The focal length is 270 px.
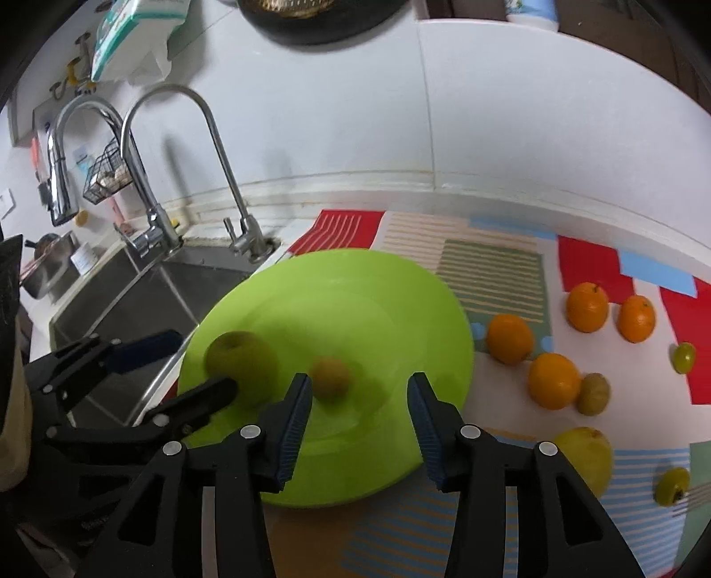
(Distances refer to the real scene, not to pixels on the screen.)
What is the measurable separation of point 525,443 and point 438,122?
0.30m

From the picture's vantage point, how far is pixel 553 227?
9.54 inches

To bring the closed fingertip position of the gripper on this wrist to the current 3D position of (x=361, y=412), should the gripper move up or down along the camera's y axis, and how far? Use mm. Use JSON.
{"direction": "down", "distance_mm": 28}

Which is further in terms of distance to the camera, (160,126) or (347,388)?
(160,126)

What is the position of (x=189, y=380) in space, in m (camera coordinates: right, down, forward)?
(-0.131, 0.057, 0.177)

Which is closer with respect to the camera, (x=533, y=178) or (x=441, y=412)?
(x=441, y=412)

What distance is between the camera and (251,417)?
16.2cm

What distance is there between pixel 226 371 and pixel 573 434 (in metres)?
0.19

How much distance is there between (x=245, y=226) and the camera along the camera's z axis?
0.32 metres

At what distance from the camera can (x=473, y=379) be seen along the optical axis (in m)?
0.17

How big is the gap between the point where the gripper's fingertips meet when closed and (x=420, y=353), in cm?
6.0

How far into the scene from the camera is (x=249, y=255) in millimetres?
357

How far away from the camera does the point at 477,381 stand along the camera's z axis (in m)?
0.16

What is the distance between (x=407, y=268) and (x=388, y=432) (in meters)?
0.14

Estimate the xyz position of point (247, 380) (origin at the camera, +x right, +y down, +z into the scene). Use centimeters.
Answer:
(-6.9, 4.6, 15.4)

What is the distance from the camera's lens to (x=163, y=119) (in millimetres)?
341

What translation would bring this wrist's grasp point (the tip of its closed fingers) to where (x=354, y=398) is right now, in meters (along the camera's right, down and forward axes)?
(-0.004, 0.022, 0.038)

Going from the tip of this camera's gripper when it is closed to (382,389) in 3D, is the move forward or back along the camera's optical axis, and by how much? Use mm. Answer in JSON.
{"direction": "forward", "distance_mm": 37}

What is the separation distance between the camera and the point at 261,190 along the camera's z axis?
39.3 cm

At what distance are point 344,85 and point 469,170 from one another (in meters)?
0.17

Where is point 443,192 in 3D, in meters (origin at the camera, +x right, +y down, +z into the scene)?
(0.096, -0.130, 0.284)

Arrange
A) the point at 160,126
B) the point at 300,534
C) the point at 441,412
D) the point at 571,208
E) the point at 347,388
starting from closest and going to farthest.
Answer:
the point at 441,412, the point at 300,534, the point at 347,388, the point at 571,208, the point at 160,126

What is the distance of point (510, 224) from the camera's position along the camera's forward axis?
0.869ft

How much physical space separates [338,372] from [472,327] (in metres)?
0.11

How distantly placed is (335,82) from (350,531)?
1.314 ft

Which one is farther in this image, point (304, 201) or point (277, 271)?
point (304, 201)

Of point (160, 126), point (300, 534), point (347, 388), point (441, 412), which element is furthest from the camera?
point (160, 126)
